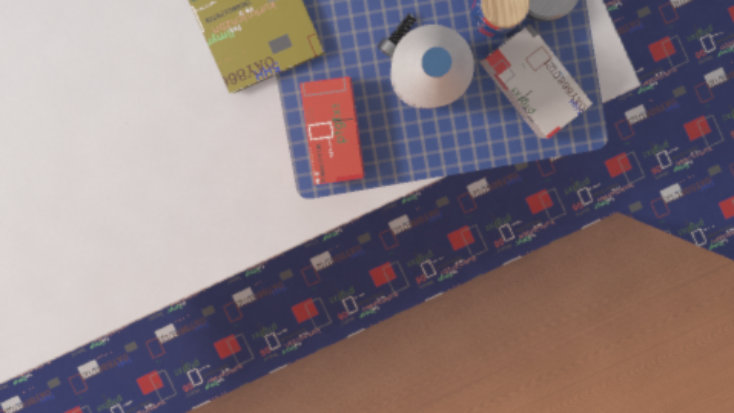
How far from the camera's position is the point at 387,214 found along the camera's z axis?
1.883 m

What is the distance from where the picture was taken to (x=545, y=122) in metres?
1.181

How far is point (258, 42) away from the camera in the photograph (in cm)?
122.2

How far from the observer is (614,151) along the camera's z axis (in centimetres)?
186.3

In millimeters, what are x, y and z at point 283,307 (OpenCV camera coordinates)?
(-164, 199, 1904)

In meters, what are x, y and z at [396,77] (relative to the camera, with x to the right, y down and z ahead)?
(0.032, -0.137, 1.019)

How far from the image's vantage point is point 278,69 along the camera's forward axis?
122.5cm

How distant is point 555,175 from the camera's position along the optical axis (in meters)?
1.869

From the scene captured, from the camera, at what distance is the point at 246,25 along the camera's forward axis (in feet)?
4.004

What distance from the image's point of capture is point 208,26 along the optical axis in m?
1.222

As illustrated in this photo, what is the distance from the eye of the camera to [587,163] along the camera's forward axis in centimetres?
186.6
